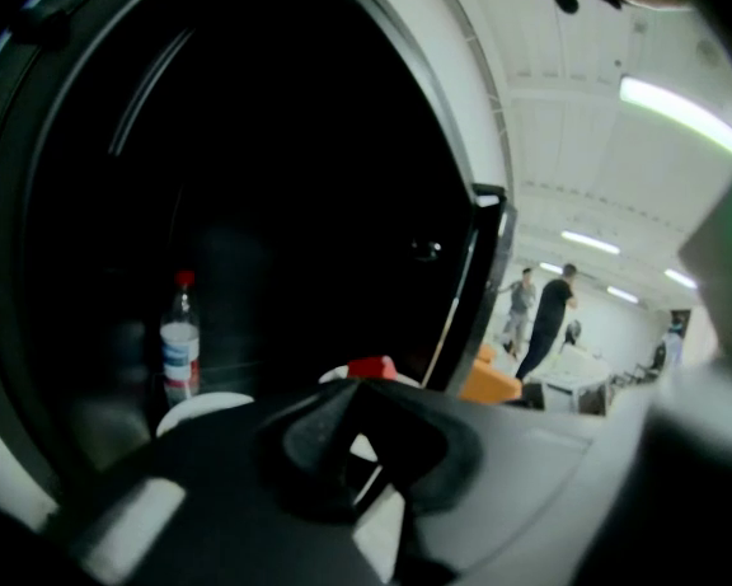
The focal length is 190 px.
Now determine: the spot at (517,251) or the spot at (197,299), which is farther from the camera?
Answer:
For the spot at (517,251) versus the spot at (197,299), the deeper object is the spot at (517,251).
The spot at (221,341) is further than the spot at (454,163) by how much? [metres]
Answer:
The depth gap between the spot at (454,163) and the farther spot at (221,341) is 0.162 m.
Which is more close to camera, the spot at (460,268) or the spot at (261,248)?
Answer:
For the spot at (460,268) versus the spot at (261,248), closer to the camera is the spot at (460,268).
What distance separates the spot at (254,286) from the camera? [metres]
Answer:
The camera is separated from the spot at (254,286) by 0.335 m.
need distance the spot at (454,163) to the spot at (517,251)
[metres]
Answer:
The real-world distance between the spot at (454,163) and the spot at (517,251) is approximately 5.131 m.
